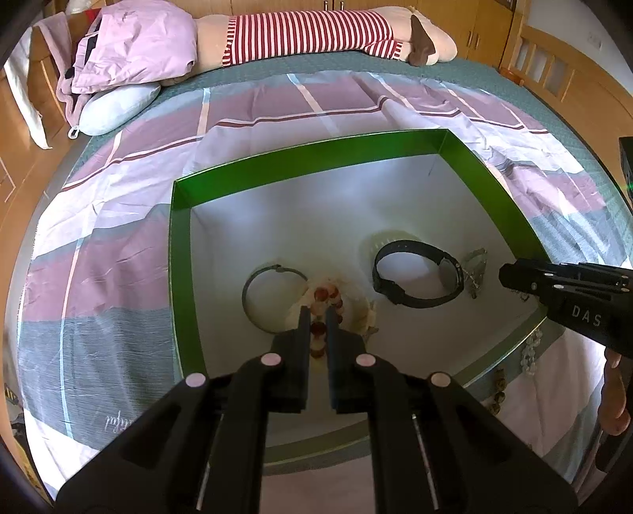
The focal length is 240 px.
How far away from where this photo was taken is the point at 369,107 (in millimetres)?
363

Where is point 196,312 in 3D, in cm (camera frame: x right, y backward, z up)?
(-8.2, -14.9, -4.2)

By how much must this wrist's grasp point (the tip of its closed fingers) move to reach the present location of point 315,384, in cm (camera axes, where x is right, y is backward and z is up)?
(0.0, -2.8, -6.2)

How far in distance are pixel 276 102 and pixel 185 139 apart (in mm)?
169

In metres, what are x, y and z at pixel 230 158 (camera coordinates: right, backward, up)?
(-0.112, -0.288, 0.122)

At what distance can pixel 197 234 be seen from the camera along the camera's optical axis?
0.196 m

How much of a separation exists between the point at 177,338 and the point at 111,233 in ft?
0.763

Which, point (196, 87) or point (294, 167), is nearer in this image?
point (294, 167)

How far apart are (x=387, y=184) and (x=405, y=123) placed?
0.484ft

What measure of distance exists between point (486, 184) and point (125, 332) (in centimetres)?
37.3

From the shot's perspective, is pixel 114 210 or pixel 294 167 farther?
pixel 114 210

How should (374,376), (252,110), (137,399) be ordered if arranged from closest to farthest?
(374,376) → (137,399) → (252,110)

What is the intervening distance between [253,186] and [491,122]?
0.539 metres

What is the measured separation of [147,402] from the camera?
0.141 m

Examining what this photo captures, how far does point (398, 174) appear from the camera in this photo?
248 millimetres

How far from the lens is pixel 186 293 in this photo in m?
0.143

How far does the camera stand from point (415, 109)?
371 mm

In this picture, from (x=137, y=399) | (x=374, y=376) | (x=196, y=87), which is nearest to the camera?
(x=374, y=376)

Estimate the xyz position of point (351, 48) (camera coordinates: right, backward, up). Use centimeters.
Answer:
(10.9, -56.0, 63.9)

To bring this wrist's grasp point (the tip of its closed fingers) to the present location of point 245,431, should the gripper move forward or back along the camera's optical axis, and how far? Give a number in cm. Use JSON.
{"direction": "back", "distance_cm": 8.7}

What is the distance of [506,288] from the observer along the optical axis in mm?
193

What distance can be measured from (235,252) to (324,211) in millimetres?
94

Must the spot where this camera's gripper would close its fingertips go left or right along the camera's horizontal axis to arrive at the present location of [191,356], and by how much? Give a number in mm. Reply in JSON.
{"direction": "left", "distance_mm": 72}

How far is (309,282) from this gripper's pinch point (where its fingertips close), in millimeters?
72

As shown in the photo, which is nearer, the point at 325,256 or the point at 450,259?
the point at 450,259

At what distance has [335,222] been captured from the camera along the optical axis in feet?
0.760

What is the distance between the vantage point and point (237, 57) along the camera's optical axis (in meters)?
0.502
